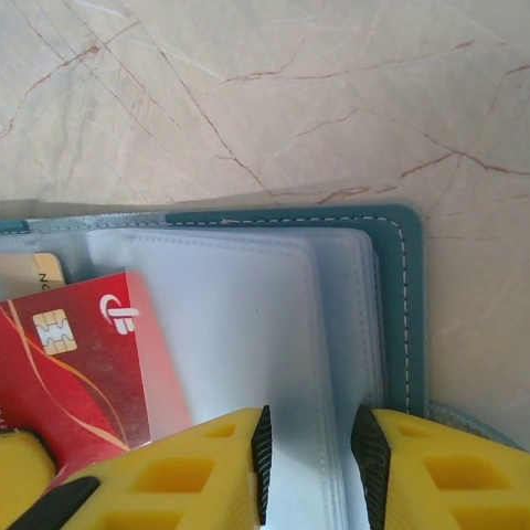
Input: how to center the jaws on the red card @ (56, 359)? left or right, up or down, how much
Answer in inches.
Output: 2.6 inches to the left; 0.2 inches up
Input: Aligning with the wallet @ (289, 308). Lateral correction? Vertical correction? Answer in inches.
Output: 0.2 inches to the left; 1.0 inches up
Input: how far ahead of the gripper tips is the wallet @ (289, 308) along its axis
Answer in inches.
Output: 0.3 inches
Input: Let me know the depth of the red card @ (56, 359). Answer in inches.
Output: 4.2 inches
